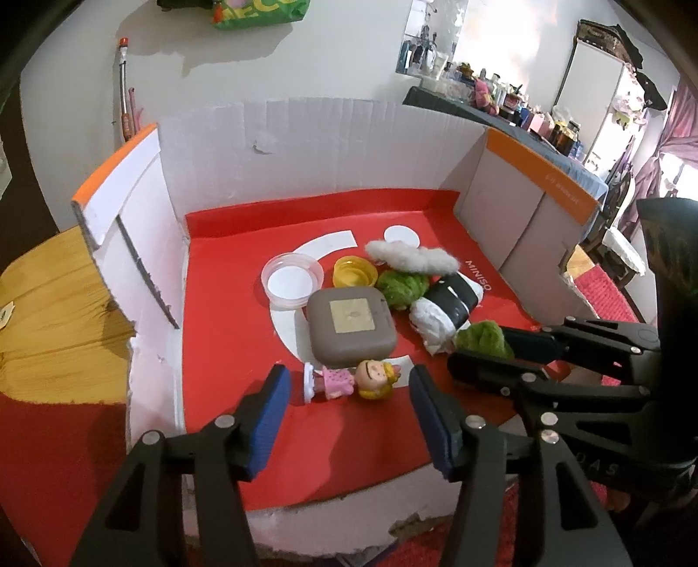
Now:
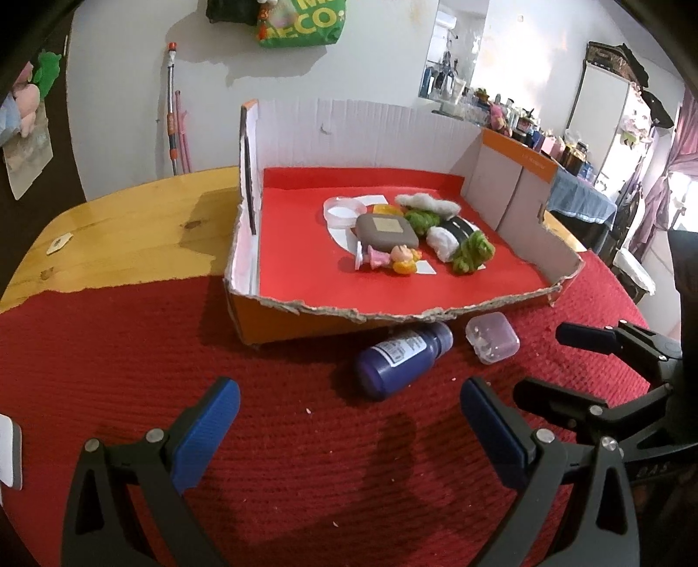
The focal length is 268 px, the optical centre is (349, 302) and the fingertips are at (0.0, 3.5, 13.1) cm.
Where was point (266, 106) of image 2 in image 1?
[171, 130]
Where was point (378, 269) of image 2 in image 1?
[336, 398]
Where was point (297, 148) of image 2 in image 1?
[224, 181]
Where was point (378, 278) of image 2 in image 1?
[337, 410]
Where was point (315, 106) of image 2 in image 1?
[241, 116]
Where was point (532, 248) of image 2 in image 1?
[548, 306]
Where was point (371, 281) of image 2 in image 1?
[326, 420]
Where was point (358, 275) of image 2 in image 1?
[309, 410]
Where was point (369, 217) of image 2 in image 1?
[325, 300]
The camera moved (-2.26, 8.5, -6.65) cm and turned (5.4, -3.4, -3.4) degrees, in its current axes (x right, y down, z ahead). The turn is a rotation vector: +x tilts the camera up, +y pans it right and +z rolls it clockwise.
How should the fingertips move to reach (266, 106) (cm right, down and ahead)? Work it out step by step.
In image 1: (171, 130)
Lens distortion: too large to triangulate
Depth ~ 20.3 cm
Right of the camera ~ -8.2 cm
Down from the camera ~ -19.4 cm
Offset = (right, down, depth) - fingertips = (-8.2, -19.4, 20.3) - (0.0, 3.5, 13.1) = (-8.2, -22.9, 7.2) cm
Between the fingers? no
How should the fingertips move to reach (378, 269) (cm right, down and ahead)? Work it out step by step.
In image 1: (336, 398)
Lens distortion: small
With the camera's turn undone = (336, 398) rotated by (-5.4, 3.4, 3.4) degrees = (345, 427)
Parallax in y = 427 - 269 = 158 px
Pixels from centre = 427 - 302 = 125 px
Depth = (focal length * move down - pixels from centre * move ahead) / parallax = (268 * 8.5 - 125 * (-6.65)) / 158 = (2278 - (-831.25)) / 158 = 3109.25 / 158 = 19.7 cm
Right of the camera = (x - centre x) * depth / focal length = (378 - 349) * 19.7 / 268 = 2.1 cm
Down from the camera = (y - centre y) * depth / focal length = (269 - 302) * 19.7 / 268 = -2.4 cm
Offset = (right, down, depth) - fingertips = (2.1, -2.4, 19.7) - (0.0, 3.5, 13.1) = (2.1, -5.9, 6.6) cm
Between the fingers? no
